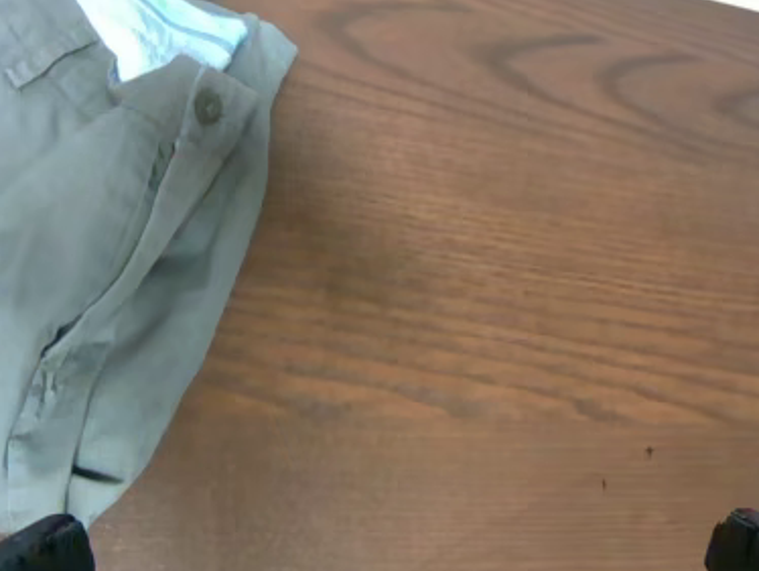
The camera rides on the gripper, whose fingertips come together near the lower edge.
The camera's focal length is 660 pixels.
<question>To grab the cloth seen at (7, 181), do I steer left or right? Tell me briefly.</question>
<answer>Left.</answer>
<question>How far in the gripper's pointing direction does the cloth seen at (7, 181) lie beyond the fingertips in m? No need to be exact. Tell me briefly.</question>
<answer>The cloth seen at (7, 181) is 0.23 m ahead.</answer>
